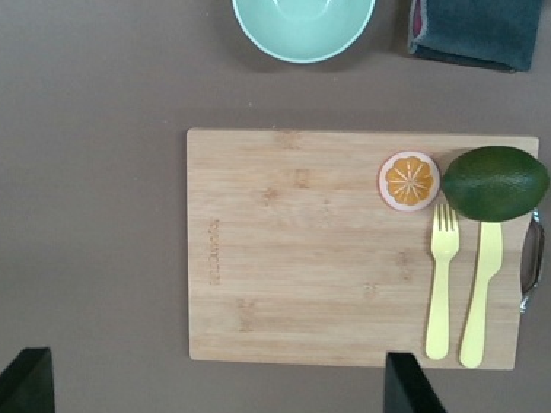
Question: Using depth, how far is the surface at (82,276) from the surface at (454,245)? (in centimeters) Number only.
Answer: 37.6

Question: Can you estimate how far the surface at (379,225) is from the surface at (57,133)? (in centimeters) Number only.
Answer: 33.0

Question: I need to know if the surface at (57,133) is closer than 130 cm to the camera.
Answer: Yes

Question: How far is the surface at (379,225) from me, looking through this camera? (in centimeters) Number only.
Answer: 55.4

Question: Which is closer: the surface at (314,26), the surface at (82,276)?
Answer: surface at (314,26)

